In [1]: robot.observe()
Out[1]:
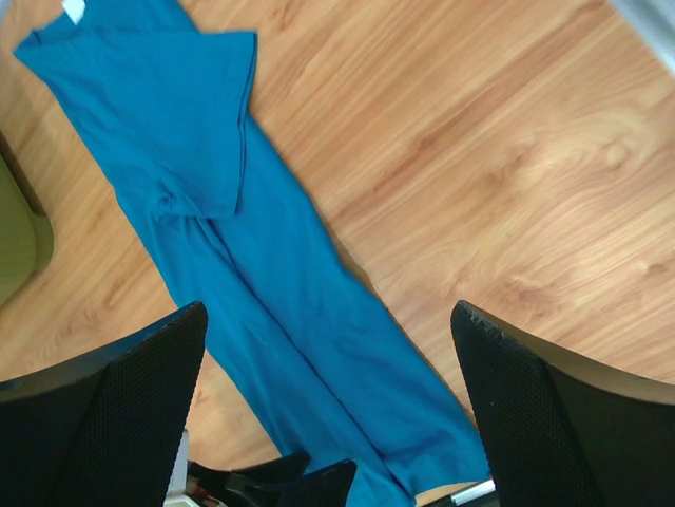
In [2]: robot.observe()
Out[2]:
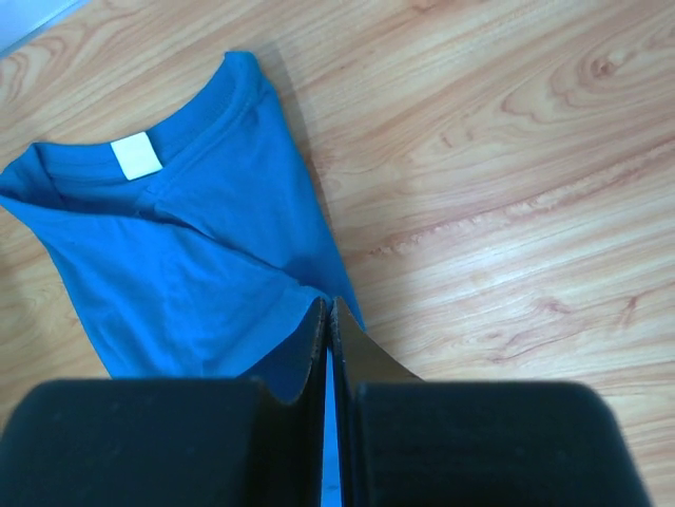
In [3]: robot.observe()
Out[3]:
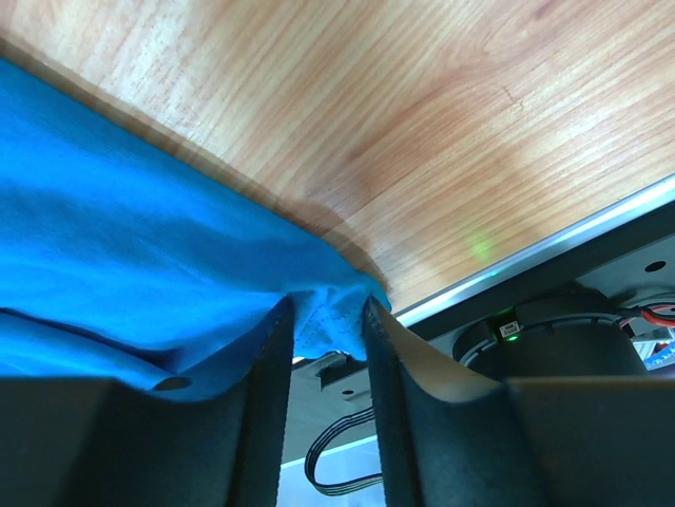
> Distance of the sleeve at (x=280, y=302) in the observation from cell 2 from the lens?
around 9.7 inches
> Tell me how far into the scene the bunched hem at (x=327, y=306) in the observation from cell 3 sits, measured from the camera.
around 5.9 inches
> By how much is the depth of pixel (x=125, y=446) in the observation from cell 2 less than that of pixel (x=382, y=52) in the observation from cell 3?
2.2 inches
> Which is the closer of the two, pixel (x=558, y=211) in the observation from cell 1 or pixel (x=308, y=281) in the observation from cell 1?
pixel (x=558, y=211) in the observation from cell 1
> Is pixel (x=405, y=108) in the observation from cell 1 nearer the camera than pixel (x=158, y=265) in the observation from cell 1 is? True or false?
true
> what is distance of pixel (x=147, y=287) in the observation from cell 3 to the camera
around 5.1 inches
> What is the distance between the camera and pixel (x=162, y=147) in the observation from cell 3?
around 4.0 inches
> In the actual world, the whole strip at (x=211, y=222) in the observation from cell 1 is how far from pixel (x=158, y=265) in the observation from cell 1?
around 3.2 inches
